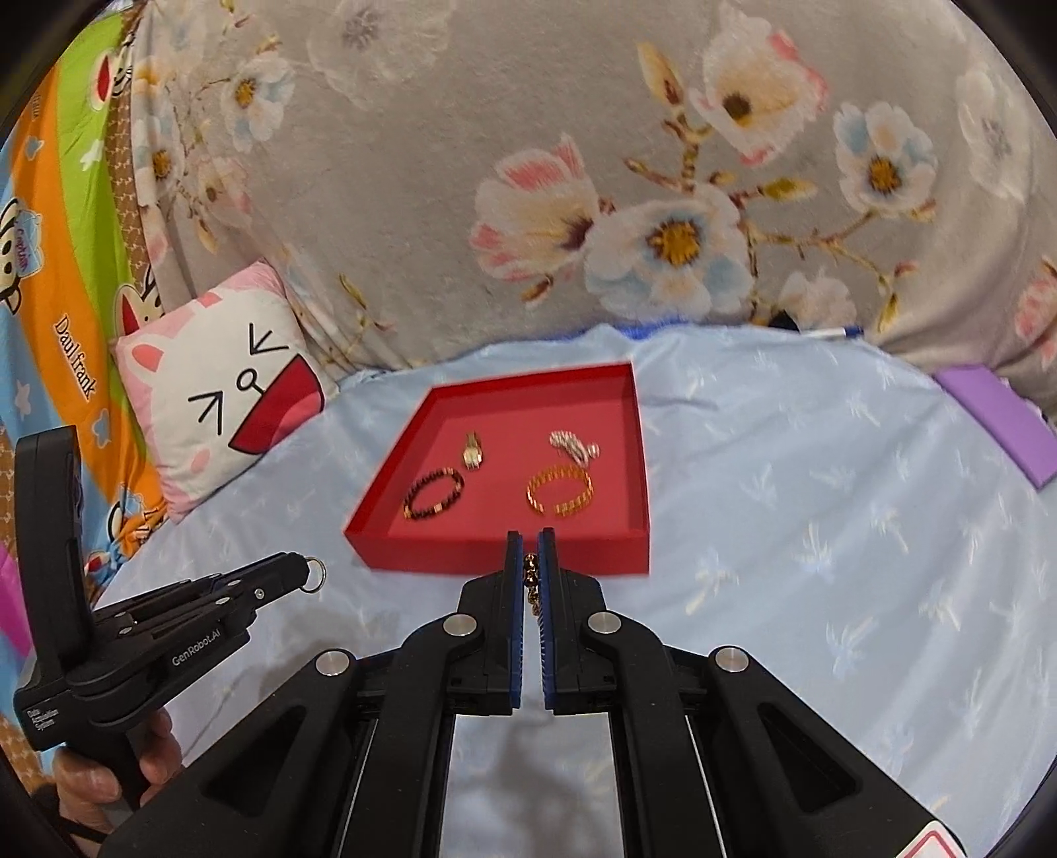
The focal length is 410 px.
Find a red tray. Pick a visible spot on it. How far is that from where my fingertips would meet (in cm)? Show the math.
Where the fingertips would meet: at (534, 556), depth ≈ 12.9 cm
Red tray: at (515, 412), depth ≈ 49.0 cm
Forward = object depth − fingertip depth = 49.0 − 12.9 = 36.1 cm
Right of the fingertips ≈ -2.0 cm
Down from the fingertips ≈ -7.4 cm
Straight-line distance = √(forward² + right² + down²) = √(36.1² + (-2.0)² + (-7.4)²) = 36.9 cm
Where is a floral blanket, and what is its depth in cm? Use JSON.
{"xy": [449, 177], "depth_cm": 42.5}
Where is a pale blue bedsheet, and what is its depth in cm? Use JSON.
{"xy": [842, 525], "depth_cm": 25.5}
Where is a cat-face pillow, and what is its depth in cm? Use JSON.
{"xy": [222, 377], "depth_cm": 49.1}
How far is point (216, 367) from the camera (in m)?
0.486
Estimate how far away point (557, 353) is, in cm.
54.2
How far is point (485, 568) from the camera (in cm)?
30.1
